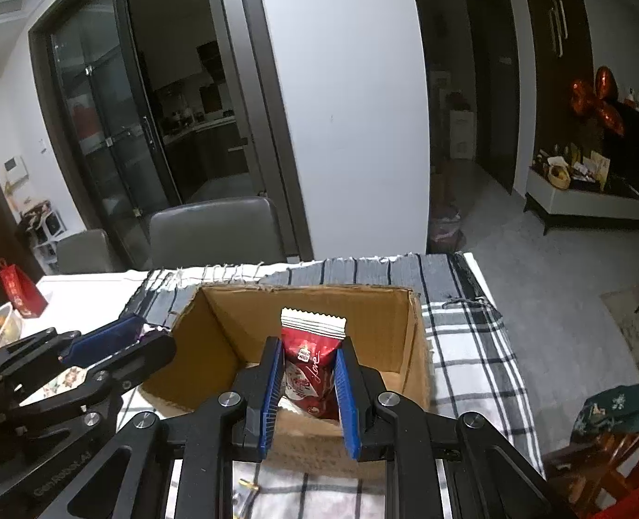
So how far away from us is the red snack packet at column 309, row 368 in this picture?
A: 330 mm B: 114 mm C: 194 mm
B
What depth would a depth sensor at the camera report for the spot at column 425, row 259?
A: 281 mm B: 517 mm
B
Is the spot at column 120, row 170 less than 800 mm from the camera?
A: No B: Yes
A
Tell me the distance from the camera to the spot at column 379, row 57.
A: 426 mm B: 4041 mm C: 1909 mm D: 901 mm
D
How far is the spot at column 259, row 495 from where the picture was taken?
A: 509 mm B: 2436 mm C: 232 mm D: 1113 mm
C
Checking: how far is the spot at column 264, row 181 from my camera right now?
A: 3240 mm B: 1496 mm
B
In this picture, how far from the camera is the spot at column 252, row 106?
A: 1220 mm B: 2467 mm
A
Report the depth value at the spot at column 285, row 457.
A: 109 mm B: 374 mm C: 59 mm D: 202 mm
D
